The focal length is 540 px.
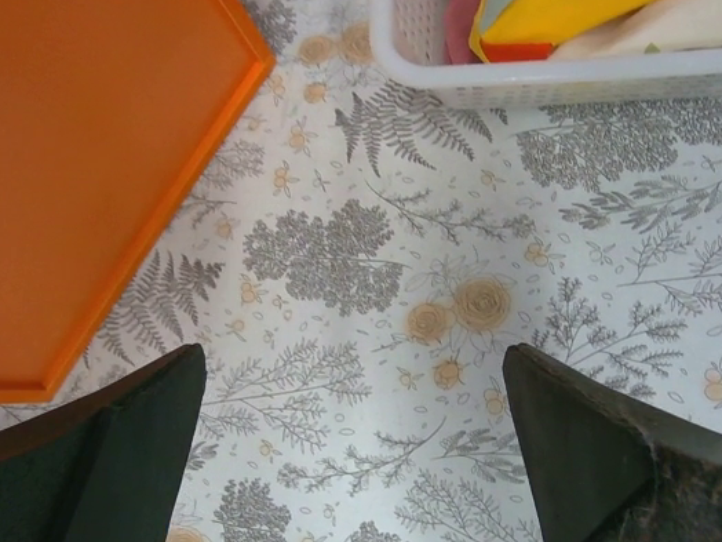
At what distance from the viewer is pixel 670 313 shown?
0.355m

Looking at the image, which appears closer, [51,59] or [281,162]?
[51,59]

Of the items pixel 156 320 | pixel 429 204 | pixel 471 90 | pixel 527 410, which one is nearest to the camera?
pixel 527 410

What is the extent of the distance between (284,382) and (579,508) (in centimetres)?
32.0

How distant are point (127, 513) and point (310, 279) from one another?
32.1 centimetres

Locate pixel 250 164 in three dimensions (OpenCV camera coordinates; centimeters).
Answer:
(-9.2, -8.7, 44.7)

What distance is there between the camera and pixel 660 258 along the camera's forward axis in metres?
0.364

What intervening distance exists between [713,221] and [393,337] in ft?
0.755

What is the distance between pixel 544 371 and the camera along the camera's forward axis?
0.389 ft

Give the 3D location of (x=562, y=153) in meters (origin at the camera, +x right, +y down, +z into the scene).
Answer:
(0.146, -0.085, 0.393)

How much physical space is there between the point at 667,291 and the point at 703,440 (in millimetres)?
318

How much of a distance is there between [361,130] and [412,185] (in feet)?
0.209

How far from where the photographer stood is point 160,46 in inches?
14.17

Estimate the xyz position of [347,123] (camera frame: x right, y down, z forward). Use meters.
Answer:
(-0.011, -0.118, 0.436)

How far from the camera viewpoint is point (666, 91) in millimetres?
360

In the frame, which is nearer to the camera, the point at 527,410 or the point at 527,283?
the point at 527,410

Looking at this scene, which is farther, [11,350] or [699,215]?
[11,350]

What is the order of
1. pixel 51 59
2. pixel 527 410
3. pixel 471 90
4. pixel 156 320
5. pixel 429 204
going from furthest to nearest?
pixel 156 320 → pixel 429 204 → pixel 471 90 → pixel 51 59 → pixel 527 410

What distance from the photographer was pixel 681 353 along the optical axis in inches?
13.72

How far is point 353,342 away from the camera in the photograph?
39.7 cm

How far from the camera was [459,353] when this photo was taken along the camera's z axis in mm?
379

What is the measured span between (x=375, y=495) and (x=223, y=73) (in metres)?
0.338

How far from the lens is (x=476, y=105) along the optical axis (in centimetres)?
39.7
